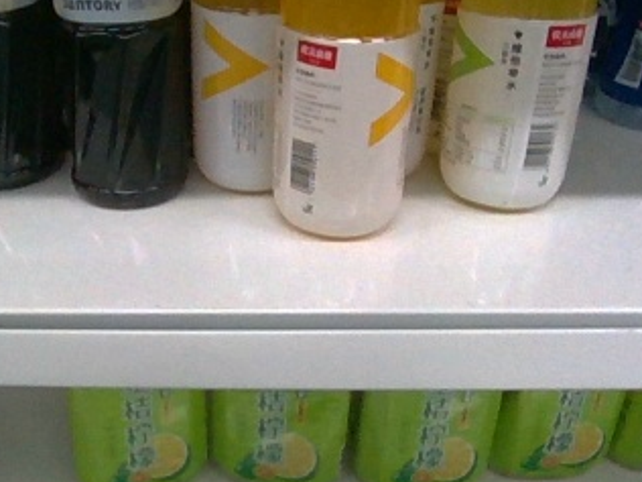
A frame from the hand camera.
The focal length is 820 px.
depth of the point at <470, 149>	42.5 cm.
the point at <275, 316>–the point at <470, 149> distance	14.4 cm.
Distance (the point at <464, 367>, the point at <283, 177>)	12.2 cm.
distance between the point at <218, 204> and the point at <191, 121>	4.8 cm.
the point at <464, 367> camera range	35.9 cm.
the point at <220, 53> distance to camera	40.0 cm.
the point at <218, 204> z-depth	43.2 cm.
